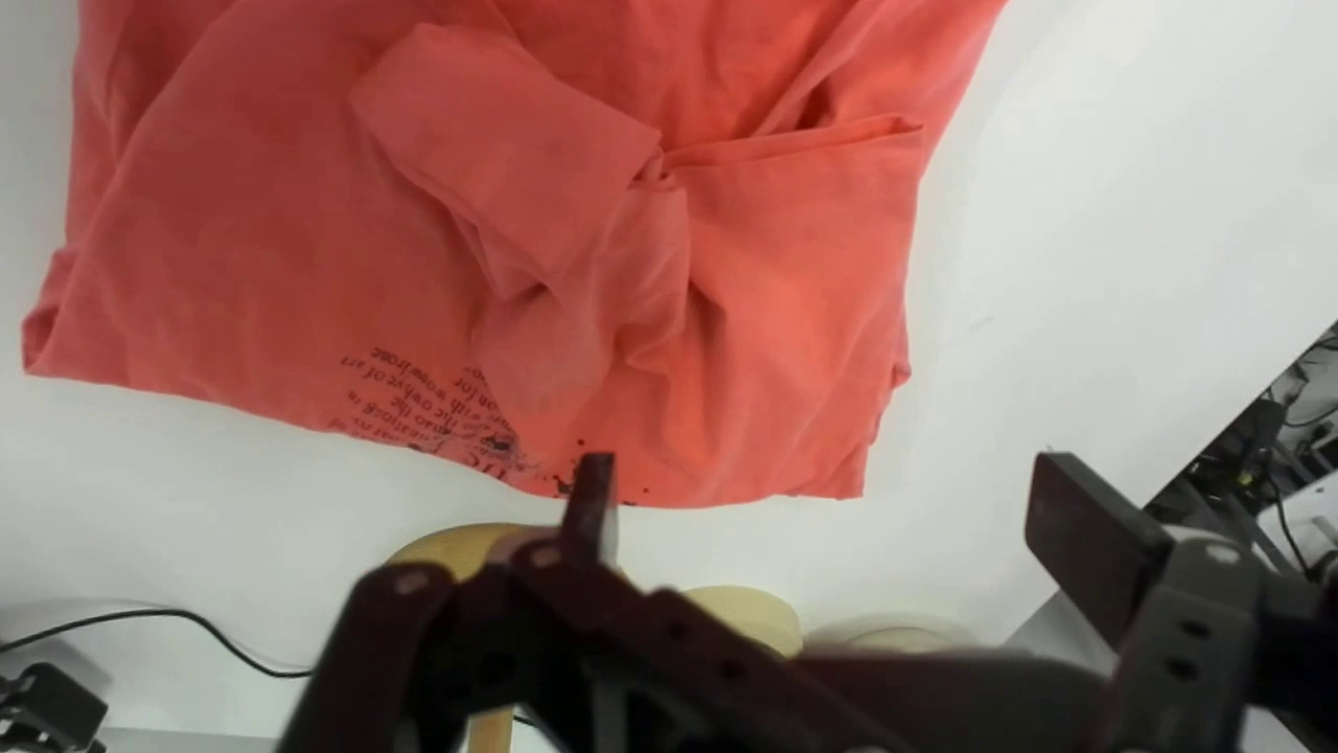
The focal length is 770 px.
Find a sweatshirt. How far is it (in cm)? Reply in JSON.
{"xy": [670, 418], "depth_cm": 35.4}
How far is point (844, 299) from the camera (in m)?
0.33
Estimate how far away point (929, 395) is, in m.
0.40
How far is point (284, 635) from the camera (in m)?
0.50
